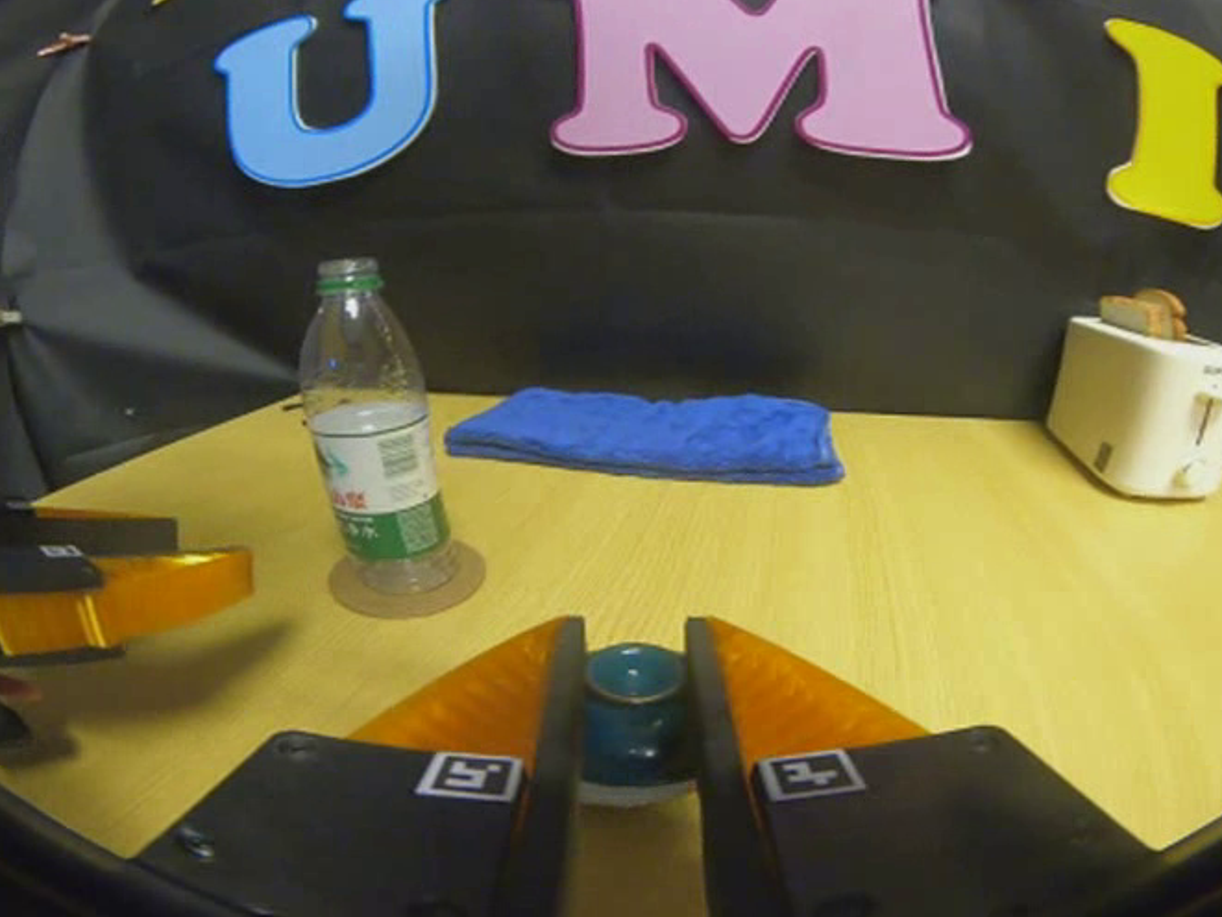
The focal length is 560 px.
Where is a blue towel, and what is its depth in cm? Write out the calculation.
Position in the image: (747, 439)
Opposite edges: (454, 428), (831, 442)
Apparent size = sqrt((831 - 454)^2 + (442 - 428)^2) = 377 px
True size: about 33.6 cm
Depth = focal length * true size / apparent size = 560 * 33.6 / 377 = 49.9 cm
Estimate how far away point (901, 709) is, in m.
0.199
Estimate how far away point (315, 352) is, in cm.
23.1
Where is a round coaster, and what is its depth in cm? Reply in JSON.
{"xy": [385, 605], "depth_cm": 28.3}
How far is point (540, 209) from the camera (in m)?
0.497
